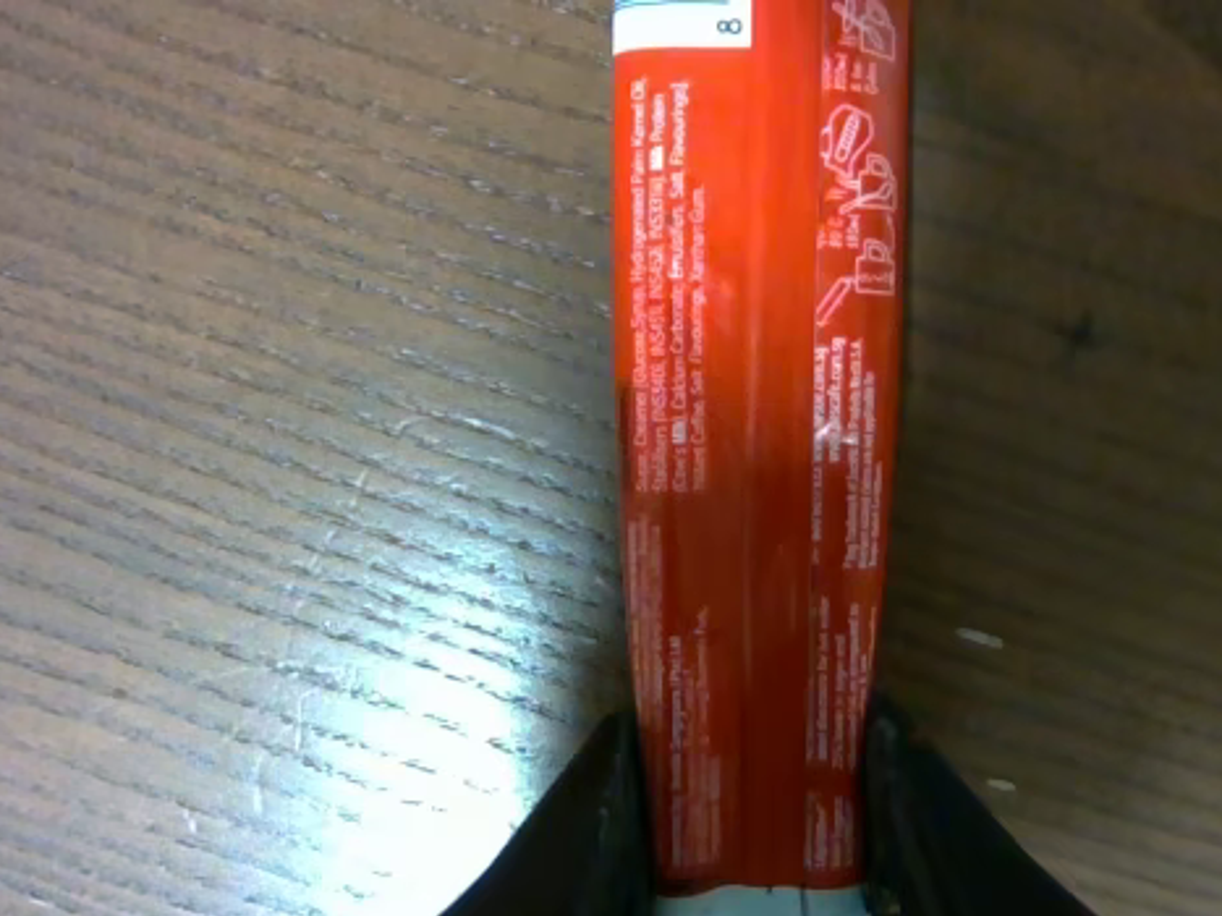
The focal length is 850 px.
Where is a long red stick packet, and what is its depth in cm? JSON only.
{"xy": [760, 95], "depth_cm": 8.0}
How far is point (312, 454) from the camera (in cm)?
9.5
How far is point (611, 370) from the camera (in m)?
0.094
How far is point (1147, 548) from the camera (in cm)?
9.5
